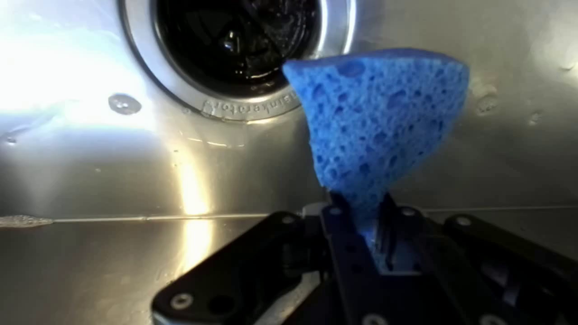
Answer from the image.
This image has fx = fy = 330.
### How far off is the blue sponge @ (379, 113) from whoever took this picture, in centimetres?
12 cm.

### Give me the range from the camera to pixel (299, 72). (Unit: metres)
0.12 m.

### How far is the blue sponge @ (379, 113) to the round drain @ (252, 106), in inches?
4 in.

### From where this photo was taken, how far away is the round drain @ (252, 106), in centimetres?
21 cm.

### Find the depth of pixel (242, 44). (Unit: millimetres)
211 mm.

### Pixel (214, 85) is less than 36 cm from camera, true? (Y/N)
Y.

